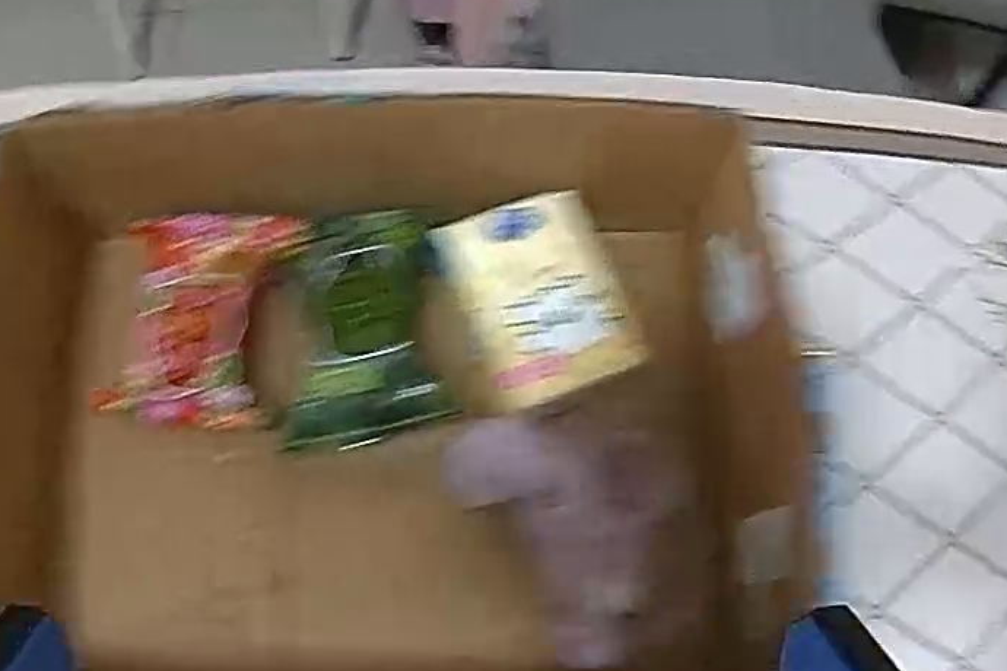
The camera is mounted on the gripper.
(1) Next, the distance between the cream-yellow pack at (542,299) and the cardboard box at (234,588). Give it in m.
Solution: about 0.192 meters
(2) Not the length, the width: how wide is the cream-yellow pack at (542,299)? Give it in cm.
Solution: about 7.2 centimeters
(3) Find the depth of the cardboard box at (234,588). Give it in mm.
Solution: about 396 millimeters
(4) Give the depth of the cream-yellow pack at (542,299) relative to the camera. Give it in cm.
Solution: about 39.4 centimeters
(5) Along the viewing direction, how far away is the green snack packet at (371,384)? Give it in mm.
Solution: about 387 millimeters
